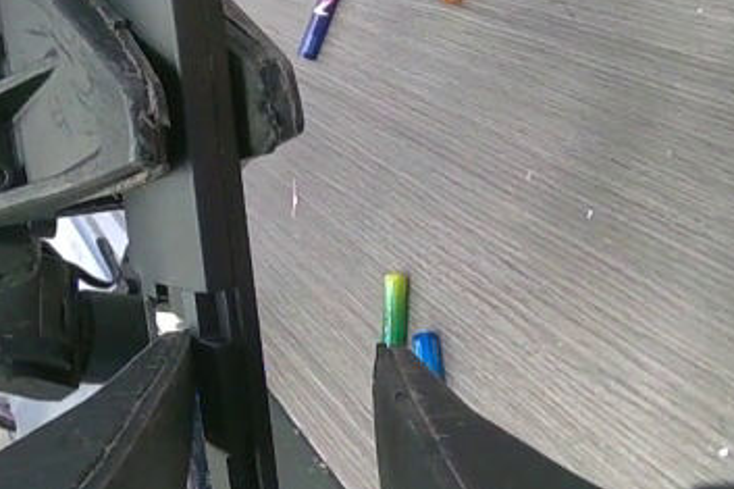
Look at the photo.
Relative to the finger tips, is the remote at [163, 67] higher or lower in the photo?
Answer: The remote at [163, 67] is higher in the photo.
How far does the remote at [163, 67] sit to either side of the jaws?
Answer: Around 1.8cm left.
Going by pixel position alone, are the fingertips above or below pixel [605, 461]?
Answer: In the camera image, the fingertips are above pixel [605, 461].
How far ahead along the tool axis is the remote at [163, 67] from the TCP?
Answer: 2.1cm more.
